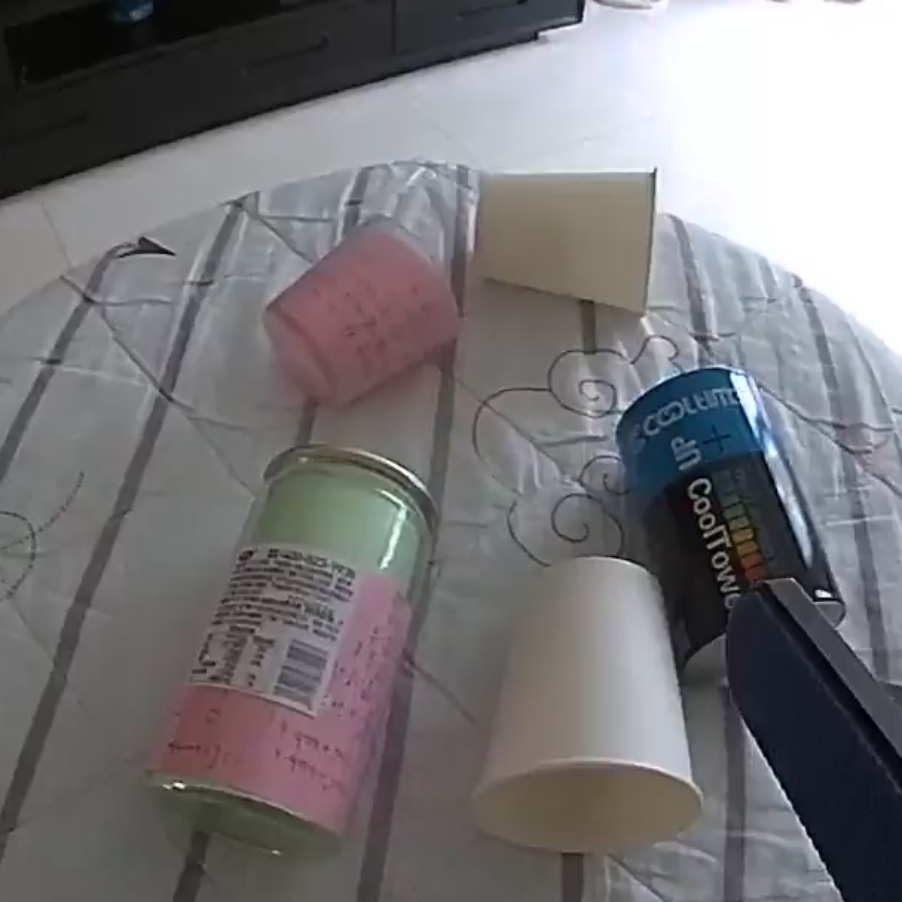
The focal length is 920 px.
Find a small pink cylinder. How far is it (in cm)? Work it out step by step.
Position in the image: (373, 308)
Edges: (280, 360), (437, 267)
Apparent size = sqrt((437 - 280)^2 + (360 - 267)^2) = 182 px
True size: about 8.0 cm
Depth = focal length * true size / apparent size = 920 * 8.0 / 182 = 40.4 cm
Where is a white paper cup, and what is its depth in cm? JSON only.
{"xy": [587, 758], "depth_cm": 23.1}
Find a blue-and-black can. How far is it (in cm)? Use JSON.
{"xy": [712, 489], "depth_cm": 30.9}
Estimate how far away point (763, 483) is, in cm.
30.6
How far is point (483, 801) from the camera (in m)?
0.254
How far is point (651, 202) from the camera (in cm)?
40.4
